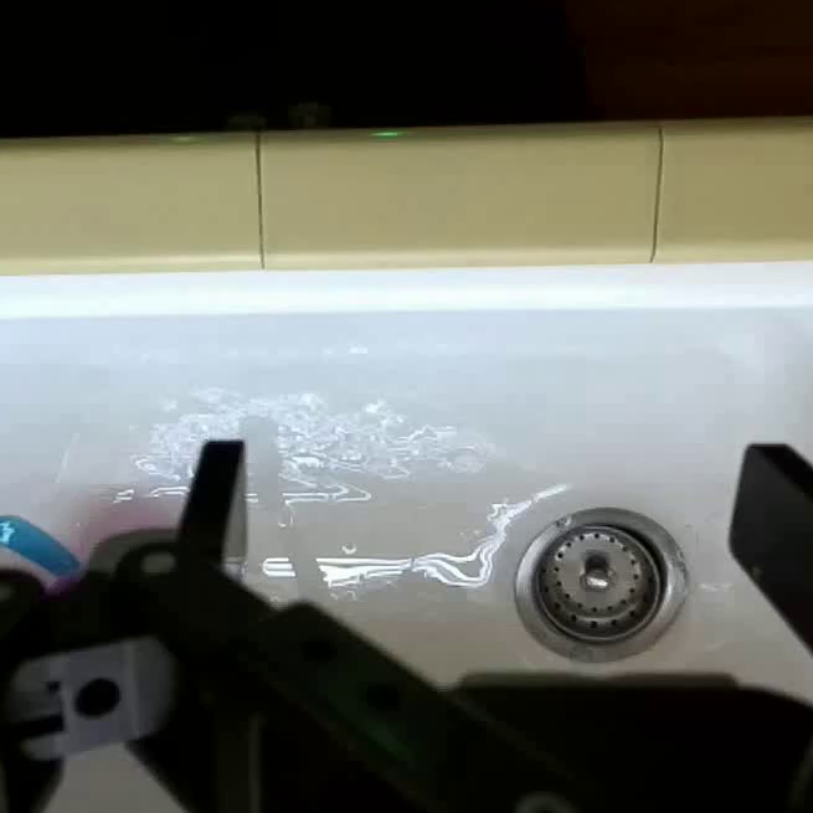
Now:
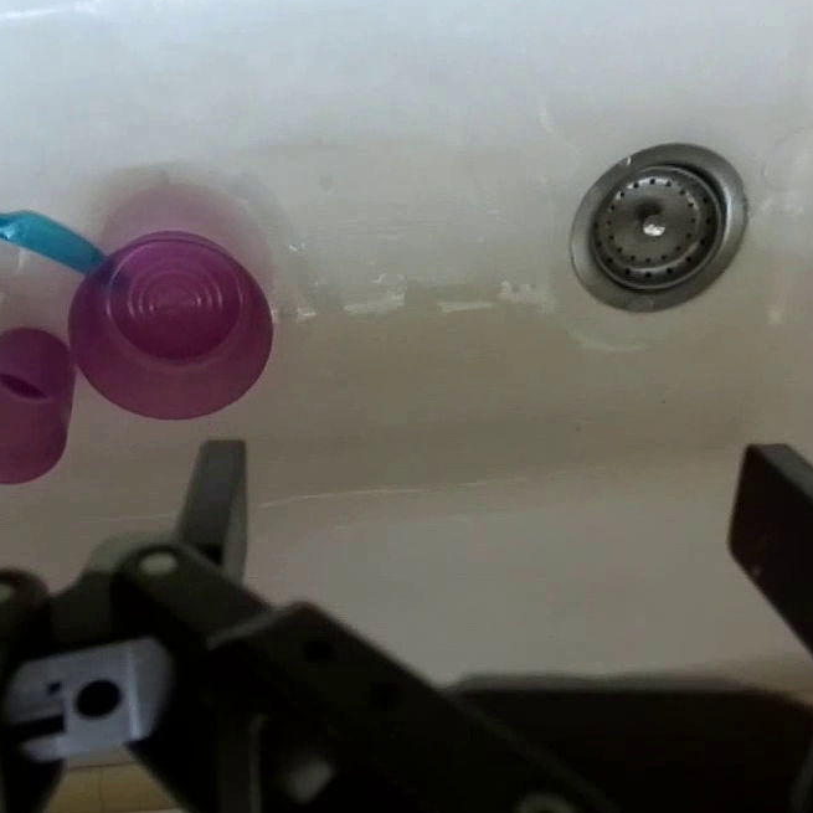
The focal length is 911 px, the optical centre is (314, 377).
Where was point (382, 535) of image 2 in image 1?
out of view
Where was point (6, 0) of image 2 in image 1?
[19, 346]
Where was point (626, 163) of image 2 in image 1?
[567, 520]
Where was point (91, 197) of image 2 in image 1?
[72, 510]
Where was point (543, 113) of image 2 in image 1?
[487, 473]
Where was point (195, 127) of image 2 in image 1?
[171, 458]
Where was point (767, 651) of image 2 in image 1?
out of view
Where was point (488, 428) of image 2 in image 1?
hidden
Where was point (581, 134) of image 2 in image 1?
[523, 494]
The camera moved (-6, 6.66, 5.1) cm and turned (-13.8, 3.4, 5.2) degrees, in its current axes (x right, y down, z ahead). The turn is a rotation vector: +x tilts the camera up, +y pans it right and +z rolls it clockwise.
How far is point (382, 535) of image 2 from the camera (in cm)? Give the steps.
In image 1: out of view, so can't triangulate
Estimated depth ≈ 63.8 cm
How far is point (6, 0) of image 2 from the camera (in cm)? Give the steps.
In image 1: (19, 346)
Lens distortion: small
Without the rotation = (19, 346) rotated by (13.8, -3.4, -5.2) degrees = (-66, 149)
Shift in y = 149 - 0 = 149 px
Pixels from centre = 149 - 377 = -228 px
Depth = (focal length · move down - pixels from centre · move ahead) / shift = (911 · 6.66 - (-228) · 5.1) / 149 = (6067.26 - (-1162.8)) / 149 = 7230.06 / 149 = 48.5 cm
